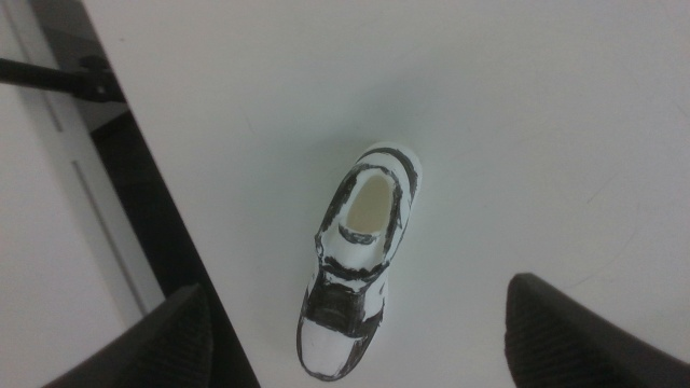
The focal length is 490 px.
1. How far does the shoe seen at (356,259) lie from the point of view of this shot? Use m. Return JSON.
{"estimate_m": 0.269}
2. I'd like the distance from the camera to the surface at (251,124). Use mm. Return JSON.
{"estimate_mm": 357}
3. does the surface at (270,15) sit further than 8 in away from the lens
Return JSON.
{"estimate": true}
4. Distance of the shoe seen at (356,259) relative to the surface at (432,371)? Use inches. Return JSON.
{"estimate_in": 4.6}
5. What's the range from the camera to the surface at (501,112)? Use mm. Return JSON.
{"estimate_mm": 313}
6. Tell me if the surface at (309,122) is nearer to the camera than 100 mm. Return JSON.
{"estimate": false}
